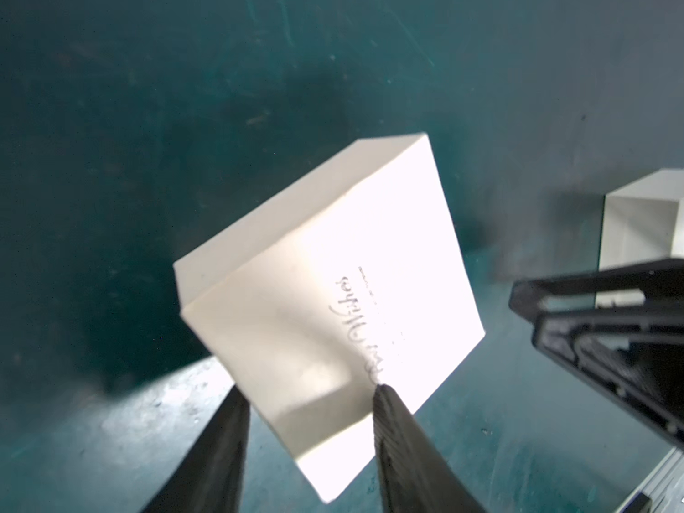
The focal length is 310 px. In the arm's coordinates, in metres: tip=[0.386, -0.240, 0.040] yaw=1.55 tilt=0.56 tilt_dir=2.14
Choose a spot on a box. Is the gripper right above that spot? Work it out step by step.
Box: pixel (328, 303)
Where the gripper would land: (313, 404)
Gap right in the image: about -0.002 m
Gap up in the image: about 0.035 m
Image right, in the arm's axes = (cos(yaw), sin(yaw)) = (cos(1.55), sin(1.55)) = (0.021, 1.000)
Image up, in the arm's axes = (-sin(yaw), cos(yaw)) = (-1.000, 0.021)
Move = gap right * image right + gap up * image up = -0.002 * (0.021, 1.000) + 0.035 * (-1.000, 0.021) = (-0.035, -0.001) m
Target = tip + move = (0.386, -0.240) + (-0.035, -0.001) = (0.351, -0.241) m
Length of the move = sqrt((-0.035)^2 + (-0.001)^2) = 0.035 m
Lined up (within 0.02 m)? 0.035 >= 0.02, so no
